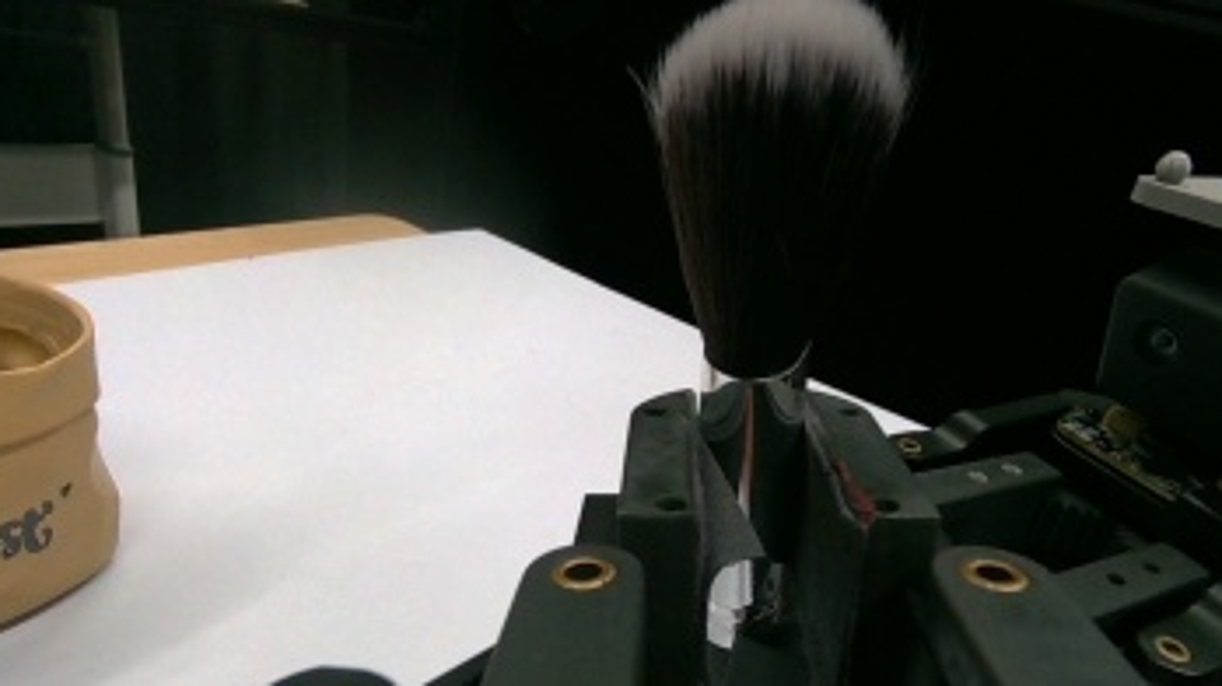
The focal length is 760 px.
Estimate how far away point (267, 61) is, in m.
1.84
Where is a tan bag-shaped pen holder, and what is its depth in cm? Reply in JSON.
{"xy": [22, 491], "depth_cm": 18.8}
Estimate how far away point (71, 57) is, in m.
1.33
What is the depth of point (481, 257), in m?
0.55
